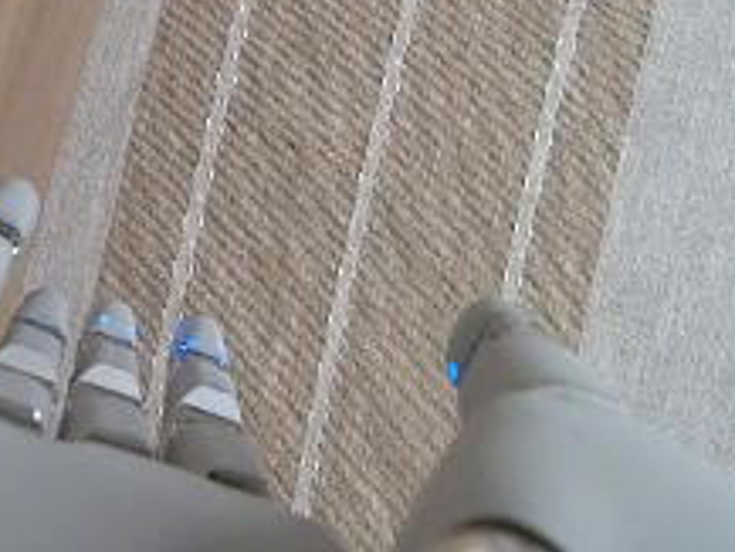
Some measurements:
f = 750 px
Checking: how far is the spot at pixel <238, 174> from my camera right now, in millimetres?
477 mm

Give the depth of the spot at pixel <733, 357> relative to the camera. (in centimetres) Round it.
56 cm

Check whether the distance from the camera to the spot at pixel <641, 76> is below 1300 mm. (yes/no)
Yes

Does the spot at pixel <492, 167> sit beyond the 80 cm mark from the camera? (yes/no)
No

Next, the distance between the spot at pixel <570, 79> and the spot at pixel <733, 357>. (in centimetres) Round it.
19 cm

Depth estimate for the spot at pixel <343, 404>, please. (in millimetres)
491 mm

